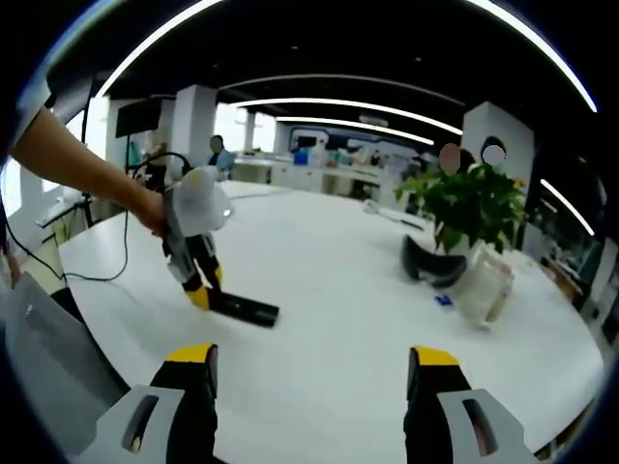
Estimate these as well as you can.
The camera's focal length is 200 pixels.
For my depth test, please say which of the surface at (208, 112) and the dark curved headset at (430, 263) is the farther object.
the surface at (208, 112)
What's the camera's distance to the surface at (238, 161)? Answer in feet. Roughly is fine.
10 feet
As seen in the photo, which lies farther from the camera: the surface at (438, 266) or the surface at (466, 130)?
the surface at (466, 130)
I'm trying to figure out how much farther back the surface at (242, 134) is than the surface at (406, 267). Any idea? Answer in feet. Roughly is fine.
13 feet
How far is the surface at (238, 161) to the dark curved headset at (430, 263)? Answer in feet. Roughly is fine.
11 feet
